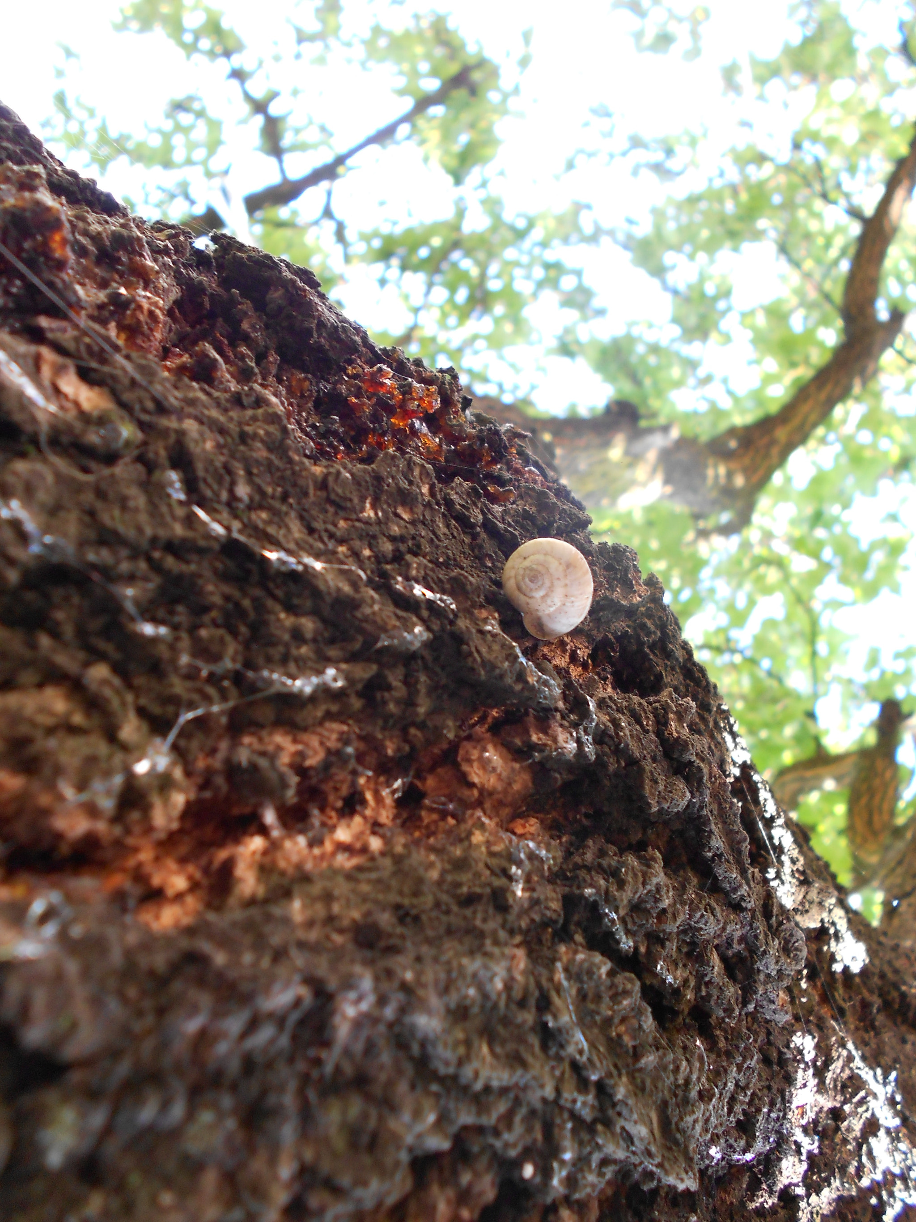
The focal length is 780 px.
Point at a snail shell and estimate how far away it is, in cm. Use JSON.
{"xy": [549, 585], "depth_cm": 10.9}
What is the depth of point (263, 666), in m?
0.088
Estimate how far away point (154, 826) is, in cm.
8.1
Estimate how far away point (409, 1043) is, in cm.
8.1
